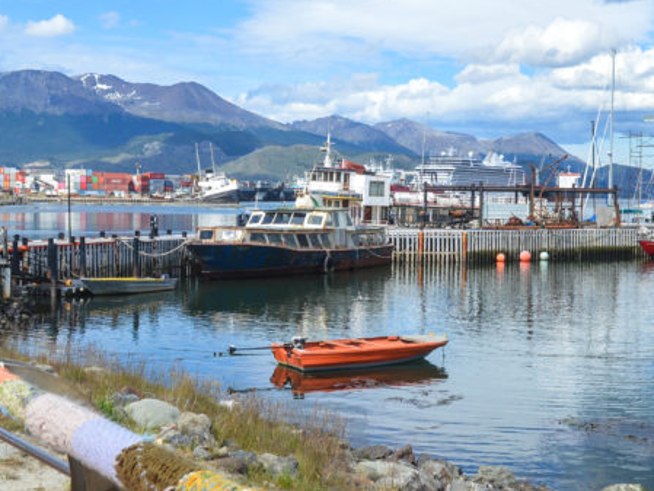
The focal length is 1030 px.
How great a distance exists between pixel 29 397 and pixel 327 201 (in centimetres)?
6835

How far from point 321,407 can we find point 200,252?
3187 centimetres

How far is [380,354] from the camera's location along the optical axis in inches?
1153

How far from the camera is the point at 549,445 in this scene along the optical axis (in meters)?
20.7

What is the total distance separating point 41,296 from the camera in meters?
44.9

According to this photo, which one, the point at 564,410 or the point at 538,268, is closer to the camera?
the point at 564,410

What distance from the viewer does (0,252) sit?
44588 millimetres

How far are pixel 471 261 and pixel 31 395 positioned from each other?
70.8 metres

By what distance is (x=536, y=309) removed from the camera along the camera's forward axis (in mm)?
46942

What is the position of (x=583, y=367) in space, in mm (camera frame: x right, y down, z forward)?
(7746, 3704, 30600)

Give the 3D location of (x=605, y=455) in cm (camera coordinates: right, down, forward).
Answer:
(546, 412, 1984)

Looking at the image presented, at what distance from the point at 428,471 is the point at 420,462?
1.04 metres

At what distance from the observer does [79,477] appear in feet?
8.34

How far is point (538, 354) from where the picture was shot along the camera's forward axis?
33327 millimetres

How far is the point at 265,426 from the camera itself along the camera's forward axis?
16966mm

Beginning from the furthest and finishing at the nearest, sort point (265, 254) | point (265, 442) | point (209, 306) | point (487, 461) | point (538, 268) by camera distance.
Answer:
1. point (538, 268)
2. point (265, 254)
3. point (209, 306)
4. point (487, 461)
5. point (265, 442)

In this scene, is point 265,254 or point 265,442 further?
point 265,254

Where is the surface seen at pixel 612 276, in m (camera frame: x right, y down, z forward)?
(18.53, 2.00, 65.58)

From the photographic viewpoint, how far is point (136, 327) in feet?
130

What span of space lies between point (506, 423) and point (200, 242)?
34590 millimetres

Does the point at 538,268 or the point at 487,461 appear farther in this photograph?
the point at 538,268

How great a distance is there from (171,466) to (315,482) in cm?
1010

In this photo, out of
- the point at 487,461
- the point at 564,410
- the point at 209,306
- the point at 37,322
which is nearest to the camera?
the point at 487,461
